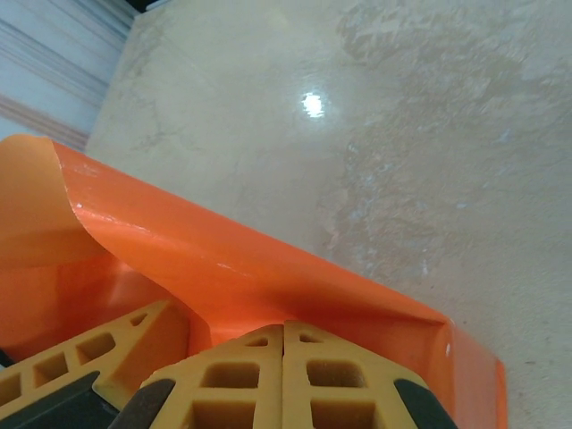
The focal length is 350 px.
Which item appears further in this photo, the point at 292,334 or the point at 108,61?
the point at 108,61

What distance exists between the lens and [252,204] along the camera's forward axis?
0.332 m

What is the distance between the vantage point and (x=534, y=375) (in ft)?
0.598

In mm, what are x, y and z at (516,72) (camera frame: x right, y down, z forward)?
(155, -93, 233)

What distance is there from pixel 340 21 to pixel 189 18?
283 millimetres

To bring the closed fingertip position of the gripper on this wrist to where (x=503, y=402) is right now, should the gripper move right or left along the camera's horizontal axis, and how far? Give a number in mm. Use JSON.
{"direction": "right", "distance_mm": 114}

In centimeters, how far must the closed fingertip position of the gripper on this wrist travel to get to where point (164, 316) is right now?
4.5

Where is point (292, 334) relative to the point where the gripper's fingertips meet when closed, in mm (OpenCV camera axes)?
(1, -5, -11)

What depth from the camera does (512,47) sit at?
240 mm

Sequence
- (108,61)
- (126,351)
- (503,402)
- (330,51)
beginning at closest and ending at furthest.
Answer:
(126,351) → (503,402) → (330,51) → (108,61)

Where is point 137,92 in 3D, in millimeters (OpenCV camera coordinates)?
(-227, -185, 541)

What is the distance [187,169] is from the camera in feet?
1.335

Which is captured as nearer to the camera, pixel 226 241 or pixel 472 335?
pixel 226 241

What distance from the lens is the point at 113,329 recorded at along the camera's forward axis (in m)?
0.110

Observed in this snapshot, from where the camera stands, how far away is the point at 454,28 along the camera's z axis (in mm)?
269

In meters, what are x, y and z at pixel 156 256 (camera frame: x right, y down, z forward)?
(-0.030, 0.010, 0.084)

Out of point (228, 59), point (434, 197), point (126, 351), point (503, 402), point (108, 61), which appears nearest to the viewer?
point (126, 351)

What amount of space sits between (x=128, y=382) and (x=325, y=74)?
30.4 centimetres

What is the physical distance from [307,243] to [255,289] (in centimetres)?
19.7

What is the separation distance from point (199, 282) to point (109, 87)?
0.634 metres

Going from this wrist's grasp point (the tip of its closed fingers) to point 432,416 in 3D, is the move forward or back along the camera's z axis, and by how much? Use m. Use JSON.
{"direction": "back", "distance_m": 0.040}

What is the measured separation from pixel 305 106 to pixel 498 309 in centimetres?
22.8

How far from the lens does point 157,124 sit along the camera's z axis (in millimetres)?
476

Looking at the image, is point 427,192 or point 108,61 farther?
point 108,61

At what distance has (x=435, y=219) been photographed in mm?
234

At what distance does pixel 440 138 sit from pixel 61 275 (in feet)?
0.788

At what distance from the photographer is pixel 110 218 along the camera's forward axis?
7.7cm
